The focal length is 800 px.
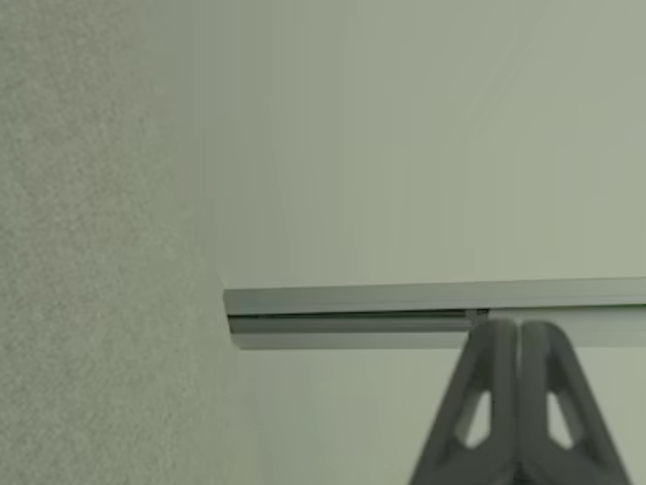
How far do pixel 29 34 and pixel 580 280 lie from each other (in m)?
0.55

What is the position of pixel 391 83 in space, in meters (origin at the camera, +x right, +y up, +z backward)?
(0.059, 0.136, -0.685)

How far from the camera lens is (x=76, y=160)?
0.31 meters

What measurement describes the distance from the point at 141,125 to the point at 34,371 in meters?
0.13

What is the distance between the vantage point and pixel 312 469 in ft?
2.86

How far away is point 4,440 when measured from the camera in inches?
10.28

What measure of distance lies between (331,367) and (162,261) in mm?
468

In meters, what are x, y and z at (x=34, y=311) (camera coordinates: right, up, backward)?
(-0.088, -0.022, -0.281)

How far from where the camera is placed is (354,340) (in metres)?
0.80

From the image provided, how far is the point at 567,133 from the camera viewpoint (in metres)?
0.67

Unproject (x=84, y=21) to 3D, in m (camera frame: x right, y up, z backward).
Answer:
(-0.085, 0.082, -0.331)

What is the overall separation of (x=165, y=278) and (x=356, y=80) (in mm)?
364

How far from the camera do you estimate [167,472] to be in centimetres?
36.0

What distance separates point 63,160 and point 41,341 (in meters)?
0.06

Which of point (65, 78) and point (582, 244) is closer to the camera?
point (65, 78)

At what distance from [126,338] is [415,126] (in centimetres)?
41.3

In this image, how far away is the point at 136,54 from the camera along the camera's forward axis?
371mm

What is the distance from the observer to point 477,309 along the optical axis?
0.75 meters

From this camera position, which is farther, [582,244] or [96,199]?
[582,244]

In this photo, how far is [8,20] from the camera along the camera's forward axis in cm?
28.4
